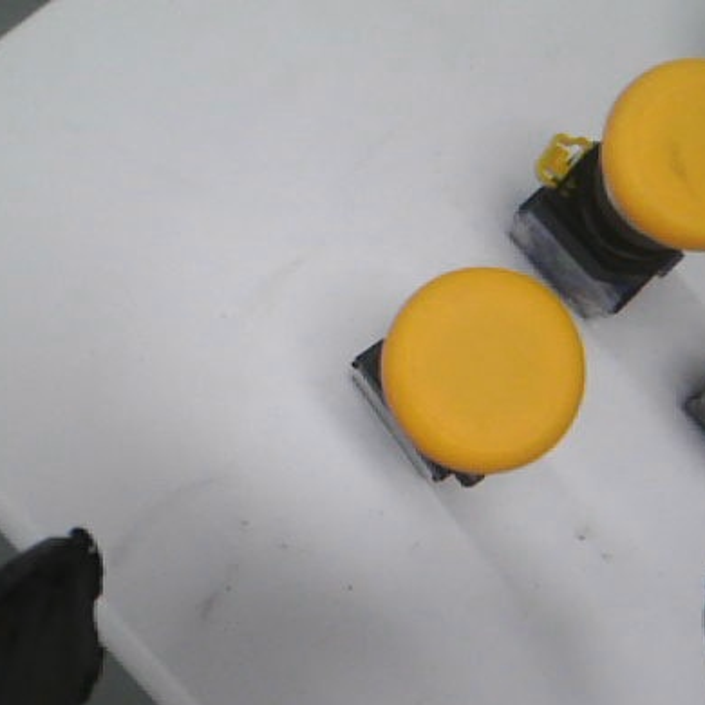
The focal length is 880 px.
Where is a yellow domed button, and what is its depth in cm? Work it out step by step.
Pixel: (481, 362)
Edges: (427, 284), (540, 454)
Apparent size = √((540 - 427)² + (454 - 284)²) = 204 px
Actual size ≈ 3.7 cm
Depth = focal length × actual size / apparent size = 880 × 3.7 / 204 = 16.0 cm
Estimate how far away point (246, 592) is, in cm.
22.3
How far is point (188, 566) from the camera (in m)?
0.222
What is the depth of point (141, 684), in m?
0.218
